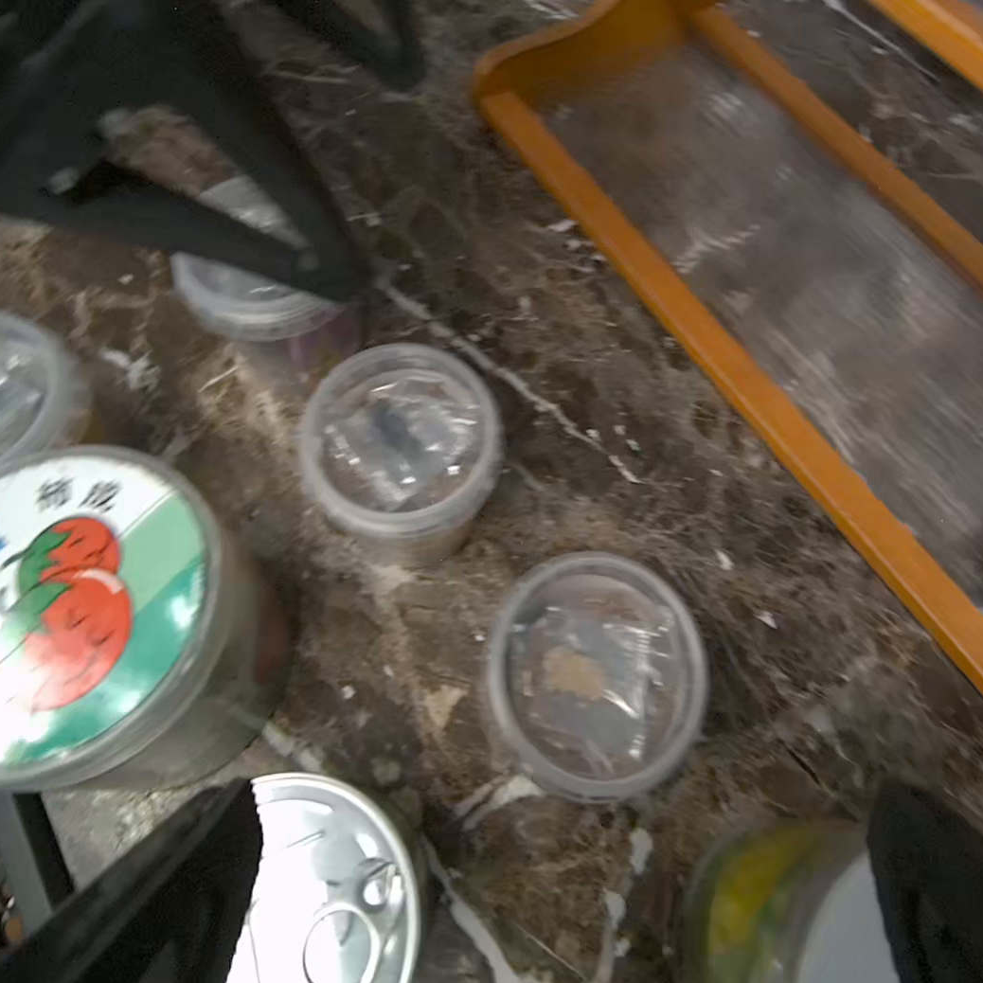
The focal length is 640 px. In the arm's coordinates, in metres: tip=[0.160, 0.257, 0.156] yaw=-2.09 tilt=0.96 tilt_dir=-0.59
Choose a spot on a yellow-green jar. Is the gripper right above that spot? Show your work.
Yellow-green jar: at (765, 906)
Spot straight below the gripper: (515, 813)
Error right in the picture ≈ 0.064 m
Error up in the picture ≈ -0.020 m
Picture right, in the arm's axes = (cos(yaw), sin(yaw)) = (cos(-2.09), sin(-2.09)) = (-0.496, -0.868)
Picture up, in the arm's axes = (-sin(yaw), cos(yaw)) = (0.868, -0.496)
Move = error right × picture right + error up × picture up = 0.064 × (-0.496, -0.868) + (-0.020) × (0.868, -0.496) = (-0.049, -0.046) m
New position = tip + move = (0.160, 0.257) + (-0.049, -0.046) = (0.111, 0.211) m
Distance to move = √((-0.049)² + (-0.046)²) = 0.067 m
Lined up (within 0.02 m)? 0.067 ≥ 0.02, so no
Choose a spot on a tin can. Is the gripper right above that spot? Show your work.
Tin can: at (332, 887)
Spot straight below the gripper: (515, 813)
Error right in the picture ≈ -0.051 m
Error up in the picture ≈ -0.016 m
Picture right, in the arm's axes = (cos(yaw), sin(yaw)) = (cos(-2.09), sin(-2.09)) = (-0.496, -0.868)
Picture up, in the arm's axes = (-sin(yaw), cos(yaw)) = (0.868, -0.496)
Move = error right × picture right + error up × picture up = -0.051 × (-0.496, -0.868) + (-0.016) × (0.868, -0.496) = (0.011, 0.052) m
New position = tip + move = (0.160, 0.257) + (0.011, 0.052) = (0.171, 0.309) m
Distance to move = √(0.011² + 0.052²) = 0.053 m
Lined up (within 0.02 m)? 0.053 ≥ 0.02, so no
